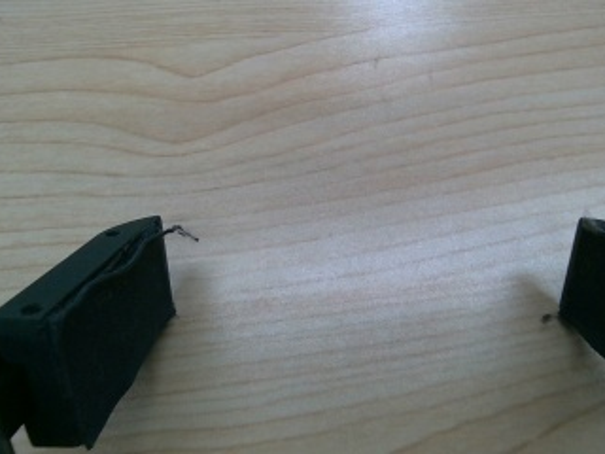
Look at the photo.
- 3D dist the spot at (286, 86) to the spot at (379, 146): 4 centimeters
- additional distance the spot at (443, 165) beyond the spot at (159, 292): 3 centimeters
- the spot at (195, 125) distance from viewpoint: 12 centimeters
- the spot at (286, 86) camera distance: 13 centimeters
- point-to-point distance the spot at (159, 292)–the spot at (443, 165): 8 centimeters
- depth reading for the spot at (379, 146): 12 centimeters
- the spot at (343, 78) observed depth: 13 centimeters
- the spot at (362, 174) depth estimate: 11 centimeters
